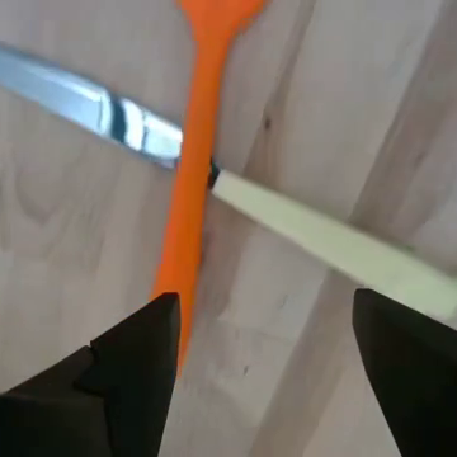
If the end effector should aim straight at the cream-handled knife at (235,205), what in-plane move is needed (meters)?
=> left 0.006 metres and up 0.009 metres
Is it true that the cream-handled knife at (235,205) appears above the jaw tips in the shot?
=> yes
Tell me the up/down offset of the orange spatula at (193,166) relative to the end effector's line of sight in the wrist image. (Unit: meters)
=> up 0.025 metres
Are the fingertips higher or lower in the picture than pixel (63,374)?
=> higher
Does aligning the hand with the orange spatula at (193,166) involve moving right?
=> no
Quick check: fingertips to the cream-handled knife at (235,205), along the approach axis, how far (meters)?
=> 0.064 metres
